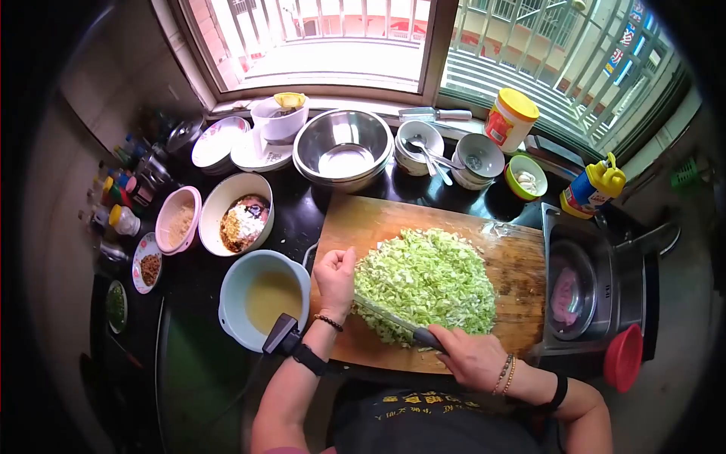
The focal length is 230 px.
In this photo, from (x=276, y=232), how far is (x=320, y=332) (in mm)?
295

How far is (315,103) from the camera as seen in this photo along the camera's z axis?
0.493 m

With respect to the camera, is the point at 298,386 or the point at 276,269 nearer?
the point at 298,386

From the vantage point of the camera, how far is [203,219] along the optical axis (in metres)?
0.438

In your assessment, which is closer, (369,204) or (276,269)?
(276,269)

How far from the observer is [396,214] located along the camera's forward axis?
20.14 inches

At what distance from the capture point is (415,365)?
399 mm

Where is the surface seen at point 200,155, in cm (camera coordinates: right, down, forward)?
(-51.8, -24.2, 50.5)

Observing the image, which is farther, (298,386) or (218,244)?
(218,244)

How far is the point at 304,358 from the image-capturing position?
272 millimetres

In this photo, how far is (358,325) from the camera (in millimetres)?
427

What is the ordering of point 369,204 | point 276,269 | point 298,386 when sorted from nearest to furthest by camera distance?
point 298,386 < point 276,269 < point 369,204

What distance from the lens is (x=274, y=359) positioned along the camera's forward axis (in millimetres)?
287

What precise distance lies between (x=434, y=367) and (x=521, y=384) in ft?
0.720

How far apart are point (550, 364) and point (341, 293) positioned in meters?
0.545

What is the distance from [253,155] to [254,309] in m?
0.373

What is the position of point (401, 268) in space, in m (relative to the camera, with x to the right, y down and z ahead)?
(0.049, 0.060, 0.443)

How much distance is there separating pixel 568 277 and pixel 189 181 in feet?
4.759

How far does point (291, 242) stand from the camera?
50.7 cm

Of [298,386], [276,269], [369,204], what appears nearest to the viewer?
[298,386]

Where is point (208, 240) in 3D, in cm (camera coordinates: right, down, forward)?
(-38.8, 0.6, 43.5)

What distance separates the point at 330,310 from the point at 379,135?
0.385 m

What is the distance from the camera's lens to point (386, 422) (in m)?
0.242
